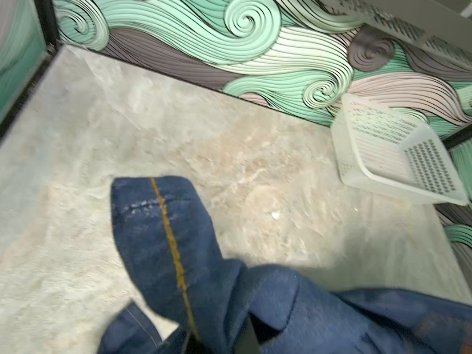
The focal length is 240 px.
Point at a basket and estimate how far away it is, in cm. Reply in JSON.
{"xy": [393, 157], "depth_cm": 78.6}
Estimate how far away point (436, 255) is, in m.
0.649
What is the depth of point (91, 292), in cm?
37.7
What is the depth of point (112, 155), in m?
0.495
